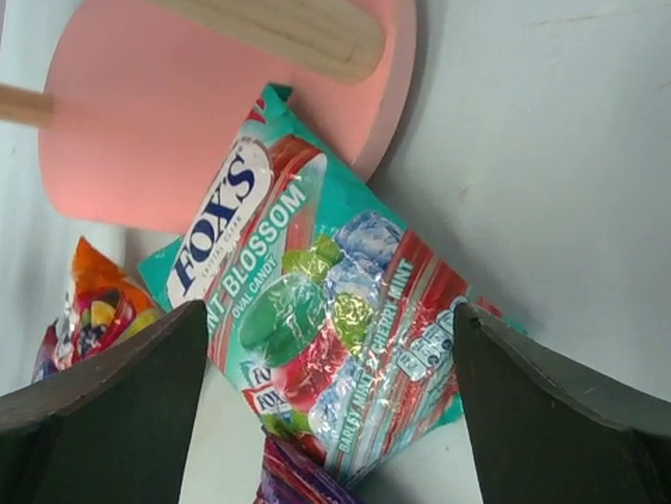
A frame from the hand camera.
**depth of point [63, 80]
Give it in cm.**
45.6 cm, roughly.

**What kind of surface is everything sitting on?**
It's all on a plain, light grey-white surface.

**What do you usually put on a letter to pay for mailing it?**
A postage stamp

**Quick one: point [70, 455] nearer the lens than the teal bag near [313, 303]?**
yep

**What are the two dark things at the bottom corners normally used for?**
They're gripper fingers, used for grasping and picking up objects.

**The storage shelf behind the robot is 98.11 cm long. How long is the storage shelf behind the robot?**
The storage shelf is 98.11 cm long.

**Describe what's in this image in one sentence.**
Two dark gripper fingers are positioned around a teal Fox's candy bag, with a pink object with wooden rods behind it and parts of other colorful wrappers nearby.

